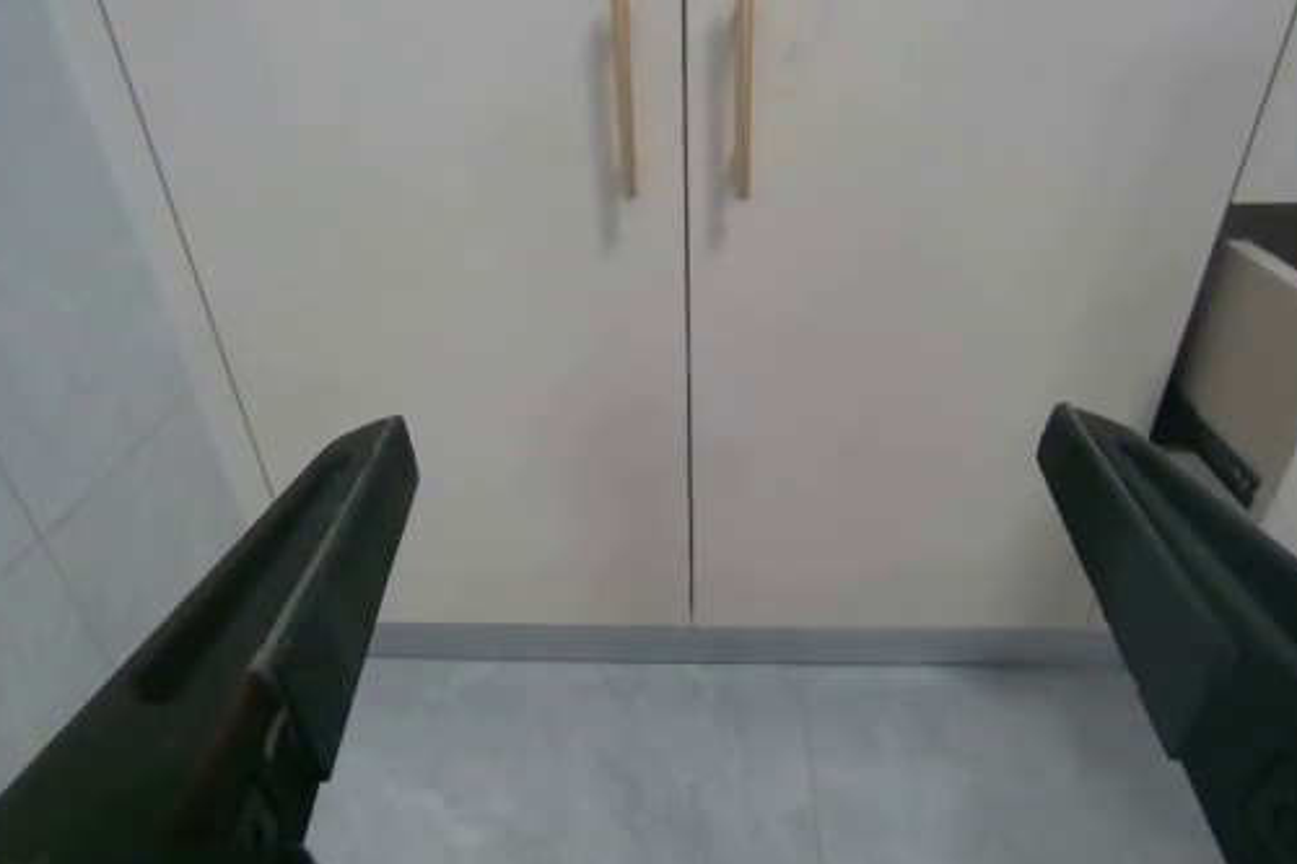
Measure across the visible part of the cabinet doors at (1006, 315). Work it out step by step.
Physical size ≈ 40.9 cm
Edge pixels: (691, 315), (1189, 315)
Size in pixels = 1189 - 691 = 498 px
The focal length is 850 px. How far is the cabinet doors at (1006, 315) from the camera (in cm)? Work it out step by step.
Depth = focal length * physical size / size in pixels = 850 * 40.9 / 498 = 69.8 cm
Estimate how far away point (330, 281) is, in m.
0.686
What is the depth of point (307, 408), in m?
0.761
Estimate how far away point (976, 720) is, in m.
0.944
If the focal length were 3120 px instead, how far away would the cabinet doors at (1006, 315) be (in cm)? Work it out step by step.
Depth = focal length * physical size / size in pixels = 3120 * 40.9 / 498 = 256.2 cm
